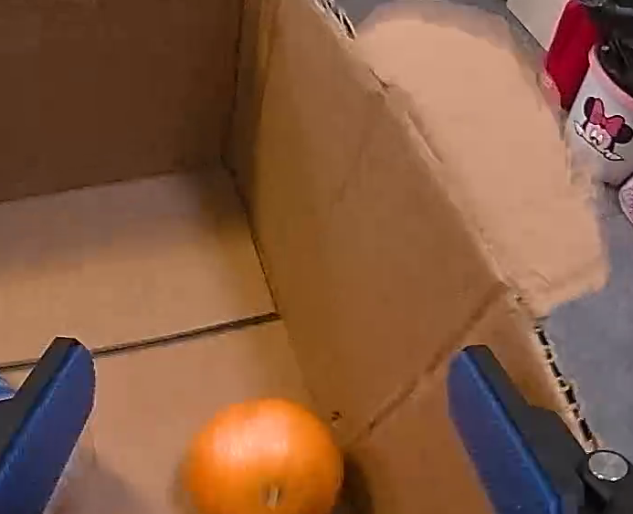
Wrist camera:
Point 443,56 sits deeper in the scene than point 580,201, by 2.8 cm.
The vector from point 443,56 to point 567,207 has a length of 6.1 cm.
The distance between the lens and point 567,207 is 13.3 cm.
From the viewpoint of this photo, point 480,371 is 10.3 cm away.
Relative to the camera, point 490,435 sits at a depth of 9.4 cm.
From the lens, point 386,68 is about 16.7 cm away.
